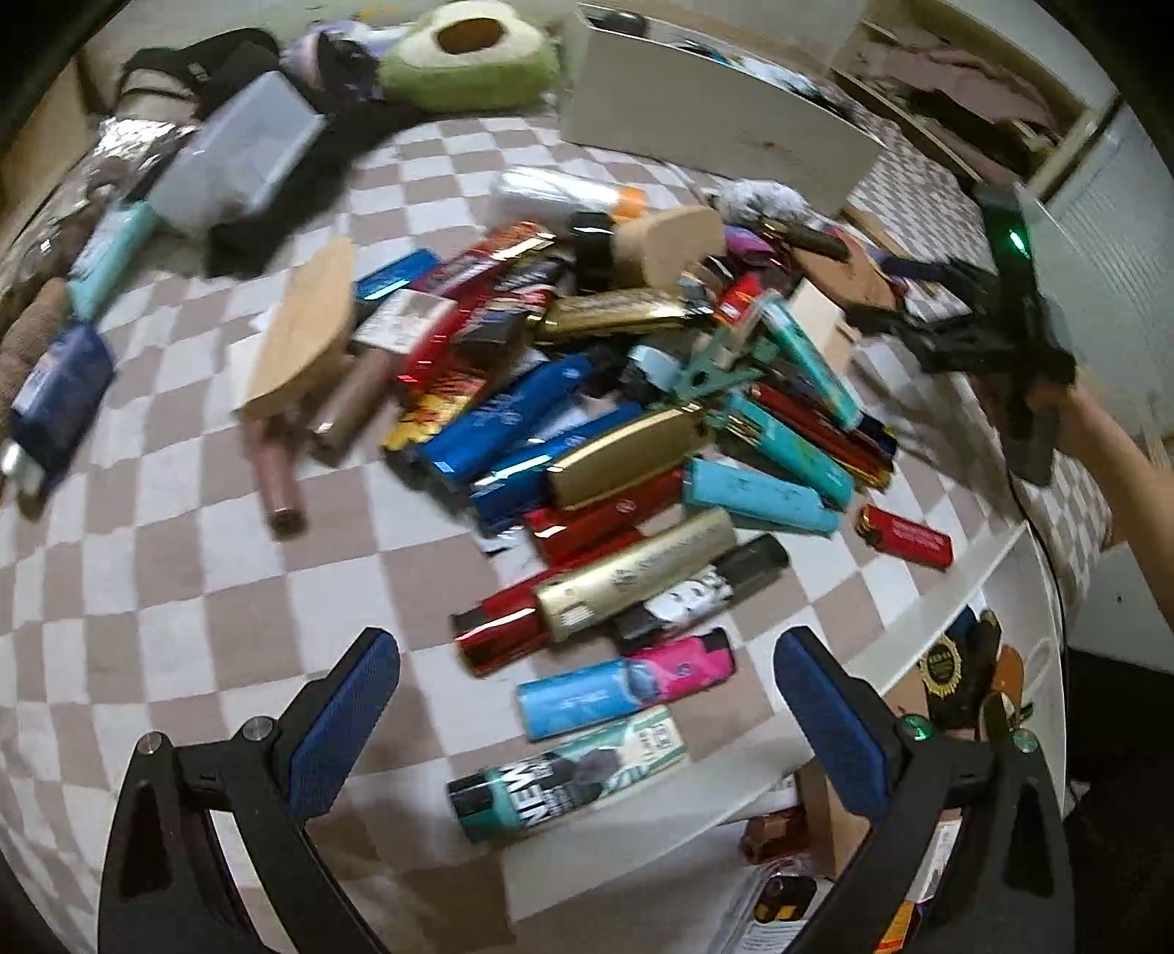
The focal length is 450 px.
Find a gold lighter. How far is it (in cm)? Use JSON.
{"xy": [596, 591], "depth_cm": 14.4}
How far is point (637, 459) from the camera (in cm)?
16.6
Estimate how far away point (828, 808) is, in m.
0.11
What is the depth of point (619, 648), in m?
0.15
